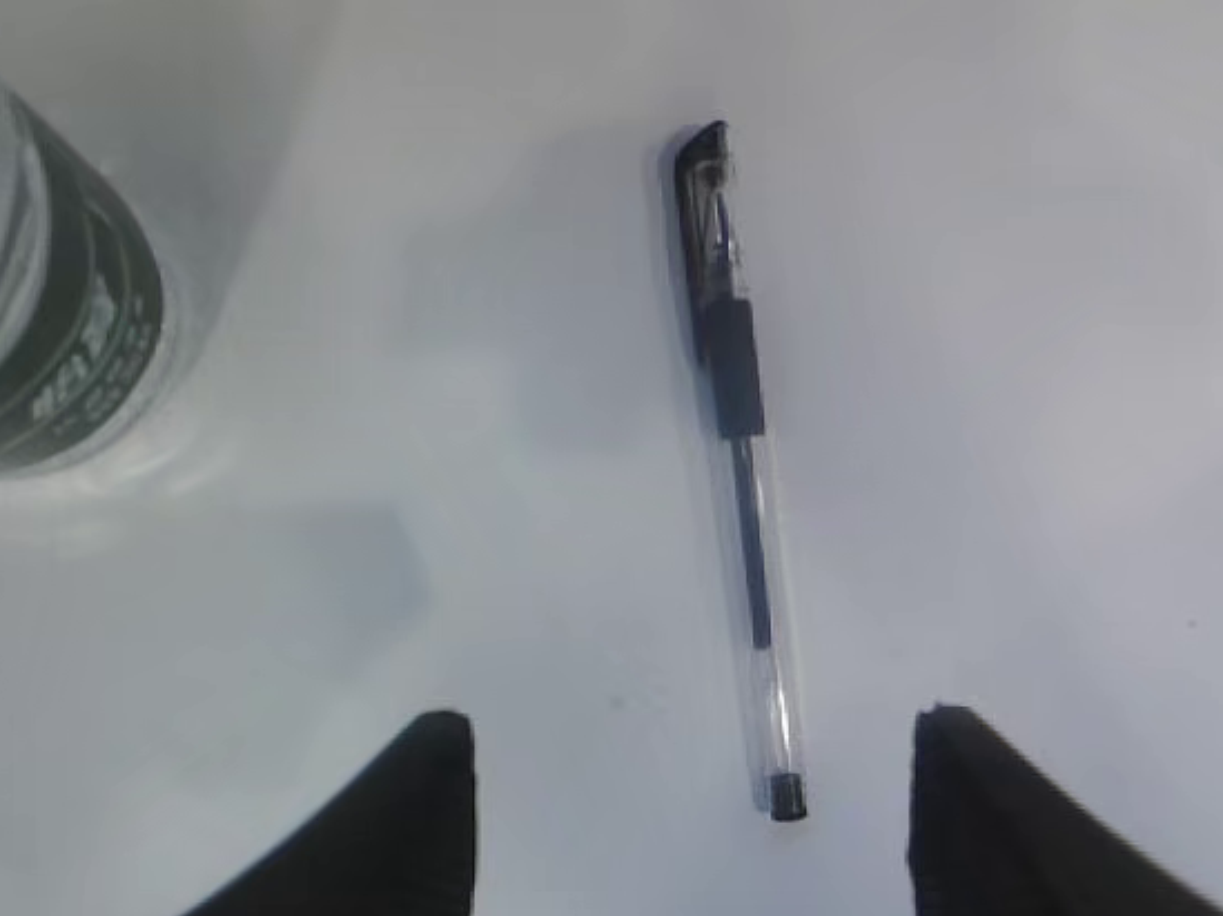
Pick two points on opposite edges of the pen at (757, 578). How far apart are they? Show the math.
Real size ≈ 14.8 cm
Edges: (697, 134), (791, 821)
Size in pixels = √((791 - 697)² + (821 - 134)²) = 693 px
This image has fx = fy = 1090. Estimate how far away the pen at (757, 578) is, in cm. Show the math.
Depth = focal length · real size / size in pixels = 1090 · 14.8 / 693 = 23.3 cm
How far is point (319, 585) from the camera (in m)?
0.22
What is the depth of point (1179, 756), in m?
0.26
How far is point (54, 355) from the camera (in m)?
0.15
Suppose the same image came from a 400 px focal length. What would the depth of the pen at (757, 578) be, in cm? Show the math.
Depth = focal length · real size / size in pixels = 400 · 14.8 / 693 = 8.5 cm
